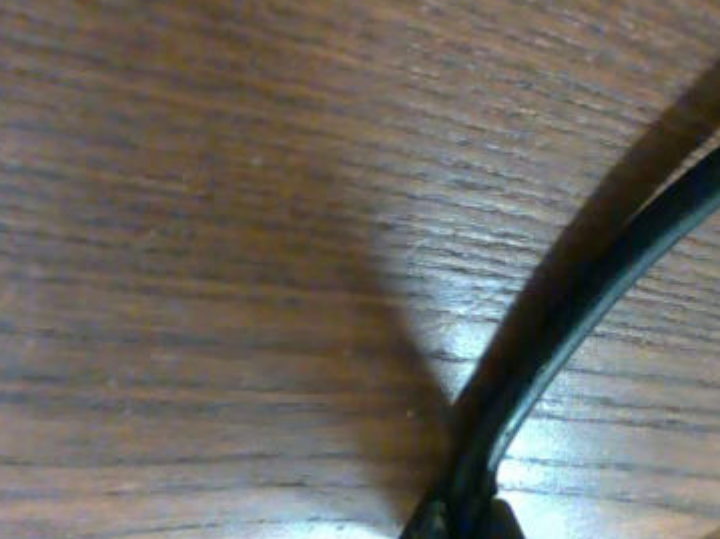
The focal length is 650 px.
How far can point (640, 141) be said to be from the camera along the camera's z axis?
72mm

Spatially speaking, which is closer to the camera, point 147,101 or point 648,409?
point 147,101

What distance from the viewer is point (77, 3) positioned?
5.9 centimetres

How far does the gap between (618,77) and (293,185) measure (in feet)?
0.121

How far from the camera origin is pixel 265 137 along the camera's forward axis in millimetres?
66

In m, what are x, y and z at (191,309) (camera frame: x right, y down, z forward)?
(-0.017, 0.004, 0.073)

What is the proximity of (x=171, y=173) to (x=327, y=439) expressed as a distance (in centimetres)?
3.8

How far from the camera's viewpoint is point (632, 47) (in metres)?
0.067

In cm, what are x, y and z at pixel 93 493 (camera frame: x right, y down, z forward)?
(-3.1, 2.7, 8.2)

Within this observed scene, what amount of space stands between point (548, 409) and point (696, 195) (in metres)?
0.036

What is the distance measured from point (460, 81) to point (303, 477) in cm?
5.4

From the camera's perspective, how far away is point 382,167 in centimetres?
6.9

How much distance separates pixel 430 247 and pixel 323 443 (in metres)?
0.030

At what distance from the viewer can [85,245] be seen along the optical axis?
6.8cm

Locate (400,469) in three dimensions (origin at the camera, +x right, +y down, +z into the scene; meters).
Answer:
(0.006, 0.028, 0.089)

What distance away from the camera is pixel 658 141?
0.238 ft

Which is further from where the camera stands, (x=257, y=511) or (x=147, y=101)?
(x=257, y=511)

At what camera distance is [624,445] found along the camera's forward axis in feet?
0.312

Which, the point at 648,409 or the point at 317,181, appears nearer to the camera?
the point at 317,181

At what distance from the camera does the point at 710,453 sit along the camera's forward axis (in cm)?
10.0

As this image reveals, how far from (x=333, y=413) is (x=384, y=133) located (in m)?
0.036
